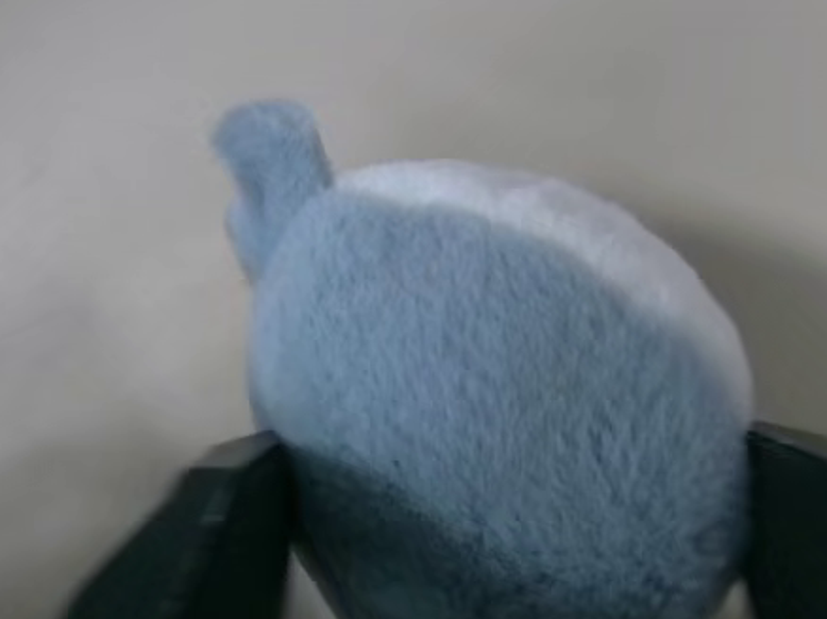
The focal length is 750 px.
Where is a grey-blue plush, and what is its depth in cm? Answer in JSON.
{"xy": [497, 425], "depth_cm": 8.1}
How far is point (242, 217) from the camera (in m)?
0.105
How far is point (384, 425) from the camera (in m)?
0.084
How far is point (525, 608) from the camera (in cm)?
8.2
